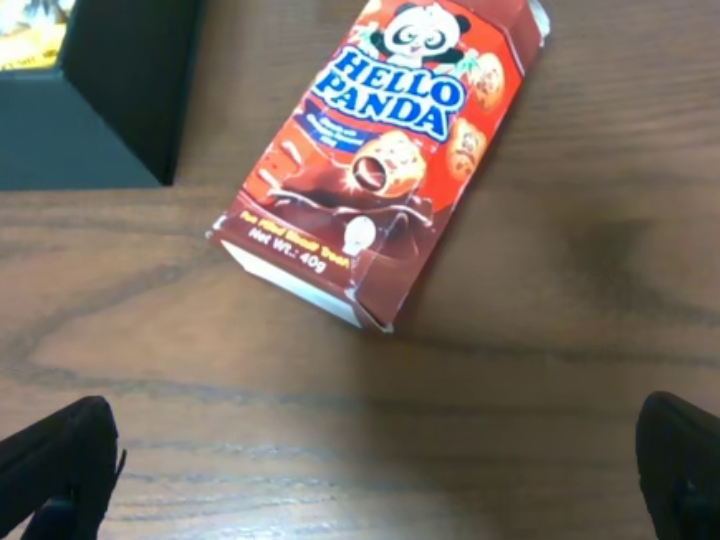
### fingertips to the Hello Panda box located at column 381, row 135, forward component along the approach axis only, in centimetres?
about 11.4 cm

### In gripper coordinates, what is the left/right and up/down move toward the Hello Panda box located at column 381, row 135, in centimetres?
0.4 cm right / 2.6 cm up

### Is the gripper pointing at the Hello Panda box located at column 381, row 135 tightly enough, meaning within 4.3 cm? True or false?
true

